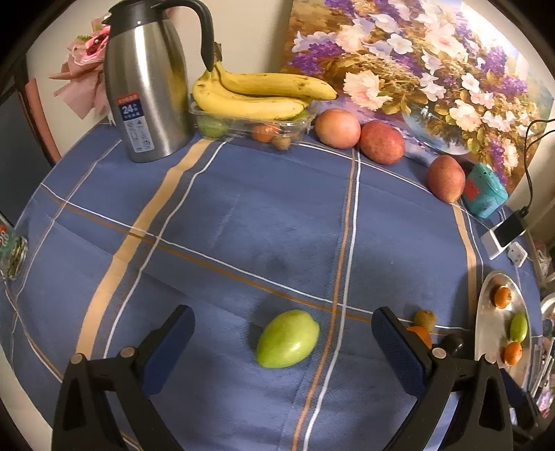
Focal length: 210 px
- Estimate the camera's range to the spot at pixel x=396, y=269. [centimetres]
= 21.3
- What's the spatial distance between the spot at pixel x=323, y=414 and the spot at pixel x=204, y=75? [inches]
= 17.3
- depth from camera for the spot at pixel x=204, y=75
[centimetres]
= 23.3
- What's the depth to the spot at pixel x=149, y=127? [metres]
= 0.221
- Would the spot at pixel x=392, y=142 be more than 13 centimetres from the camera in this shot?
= yep
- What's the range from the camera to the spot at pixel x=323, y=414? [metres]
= 0.136
